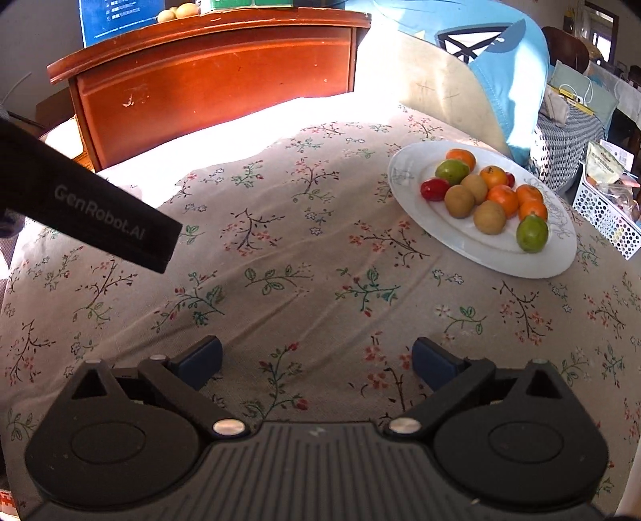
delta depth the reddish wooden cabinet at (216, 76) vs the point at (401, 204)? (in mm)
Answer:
109 mm
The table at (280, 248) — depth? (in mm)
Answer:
212 mm
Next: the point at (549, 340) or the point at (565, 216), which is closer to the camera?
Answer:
the point at (549, 340)
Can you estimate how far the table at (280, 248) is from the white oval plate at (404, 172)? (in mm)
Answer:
142 mm
